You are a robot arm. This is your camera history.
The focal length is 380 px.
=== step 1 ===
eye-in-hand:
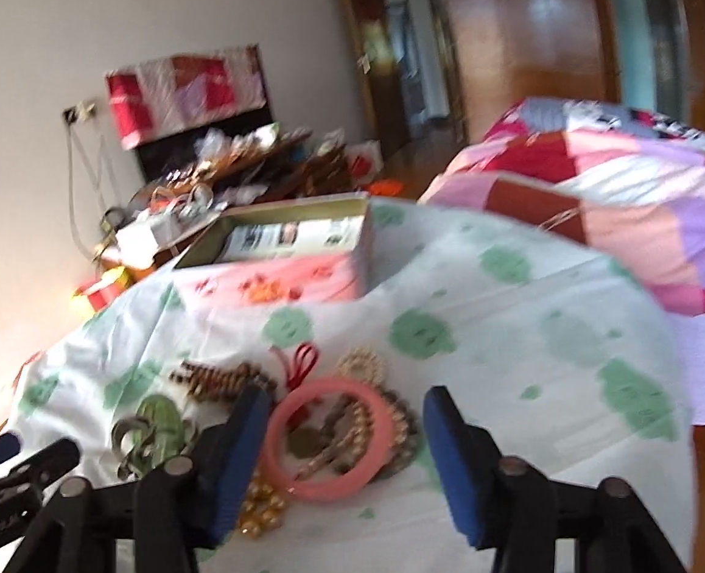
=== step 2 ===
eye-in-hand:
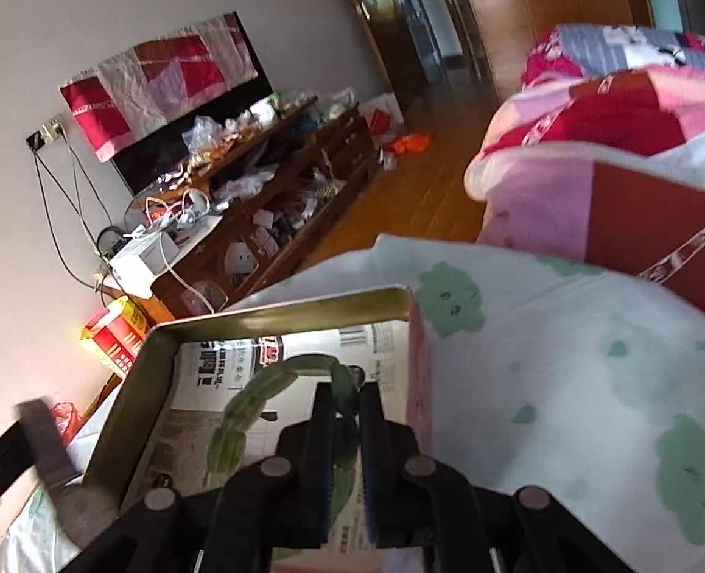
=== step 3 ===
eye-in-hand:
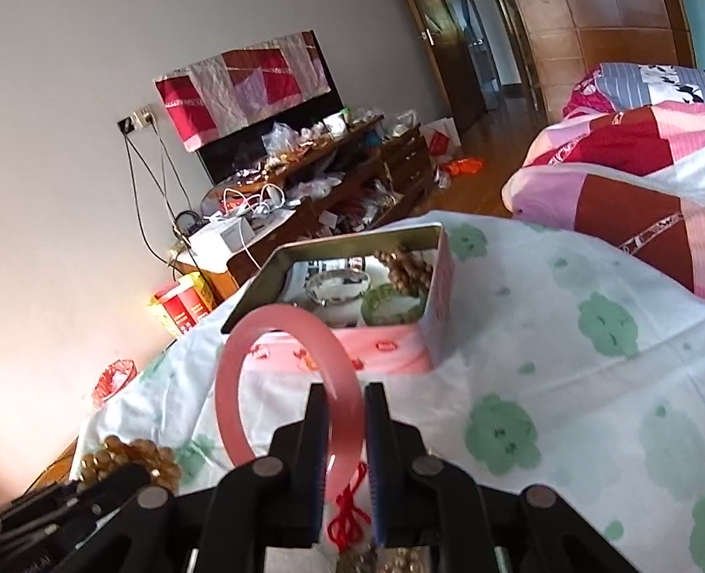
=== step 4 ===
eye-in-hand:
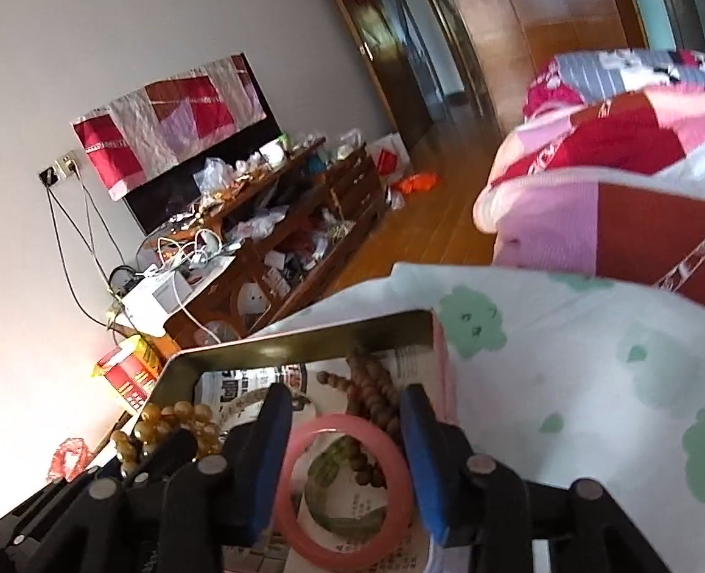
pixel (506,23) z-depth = 201.9 cm
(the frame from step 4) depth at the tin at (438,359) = 17.1 cm
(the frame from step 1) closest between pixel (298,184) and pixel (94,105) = pixel (94,105)
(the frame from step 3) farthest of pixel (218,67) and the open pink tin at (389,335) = pixel (218,67)
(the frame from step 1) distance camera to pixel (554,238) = 34.6 cm
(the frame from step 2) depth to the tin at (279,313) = 23.4 cm
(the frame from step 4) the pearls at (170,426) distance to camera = 17.4 cm
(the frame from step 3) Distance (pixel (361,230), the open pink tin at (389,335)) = 150.7 cm
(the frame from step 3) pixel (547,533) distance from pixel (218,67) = 173.3 cm
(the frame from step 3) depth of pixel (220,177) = 151.2 cm
